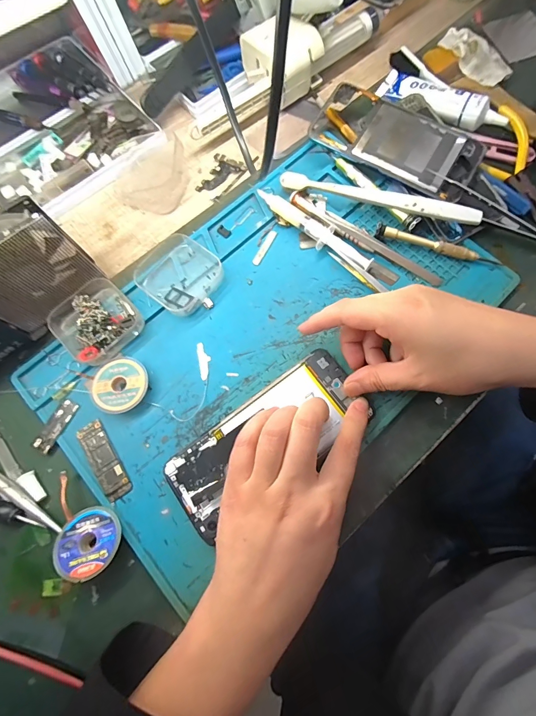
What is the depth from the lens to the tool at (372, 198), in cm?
31.5
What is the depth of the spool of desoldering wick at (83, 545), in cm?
24.6
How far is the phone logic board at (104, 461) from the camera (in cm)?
26.6
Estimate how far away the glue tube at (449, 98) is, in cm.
35.0
